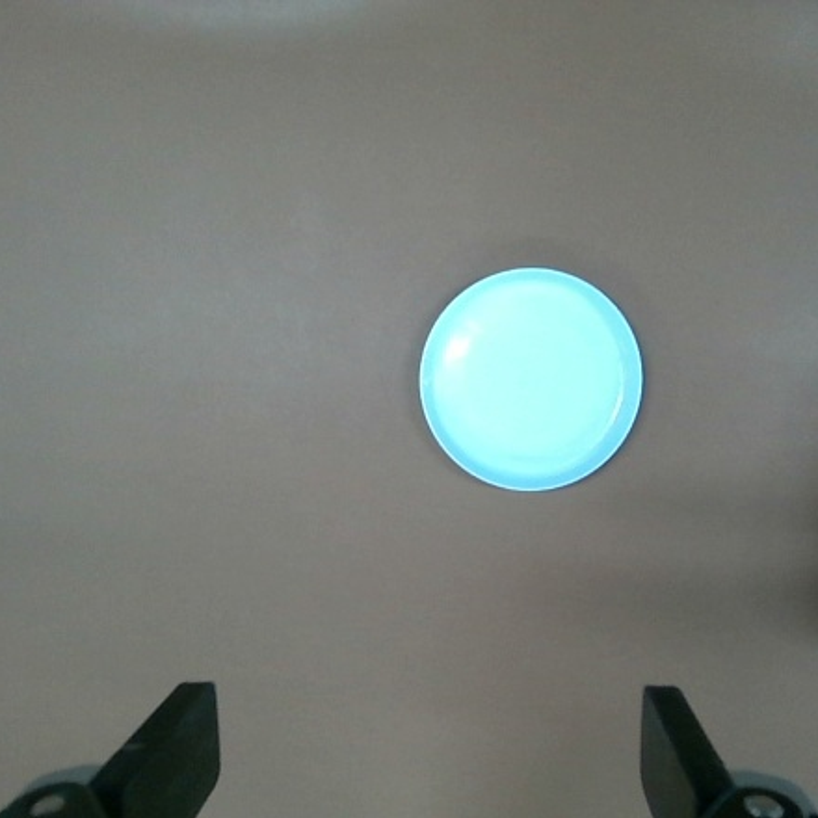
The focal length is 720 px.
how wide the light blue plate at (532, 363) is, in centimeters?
Around 18.5cm across.
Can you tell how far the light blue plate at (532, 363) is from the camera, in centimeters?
The light blue plate at (532, 363) sits about 61.3cm away.
